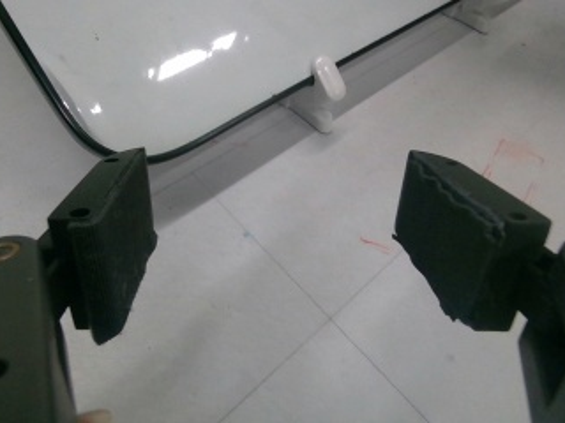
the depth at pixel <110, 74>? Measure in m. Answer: Approximately 0.14 m
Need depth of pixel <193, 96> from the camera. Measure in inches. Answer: Approximately 6 in
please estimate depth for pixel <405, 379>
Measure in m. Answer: Approximately 0.14 m
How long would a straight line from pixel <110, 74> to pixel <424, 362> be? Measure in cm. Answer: Approximately 16 cm
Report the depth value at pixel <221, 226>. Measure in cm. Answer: Approximately 17 cm
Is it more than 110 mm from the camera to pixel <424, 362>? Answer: Yes
